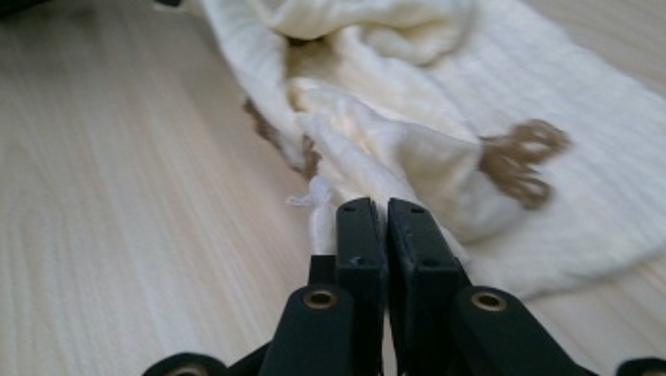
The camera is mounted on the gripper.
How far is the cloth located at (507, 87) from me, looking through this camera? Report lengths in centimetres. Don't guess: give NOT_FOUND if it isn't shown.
21.0 centimetres.
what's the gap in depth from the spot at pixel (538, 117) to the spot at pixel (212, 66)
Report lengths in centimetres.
4.8 centimetres.
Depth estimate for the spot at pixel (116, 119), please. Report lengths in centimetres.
22.6 centimetres.
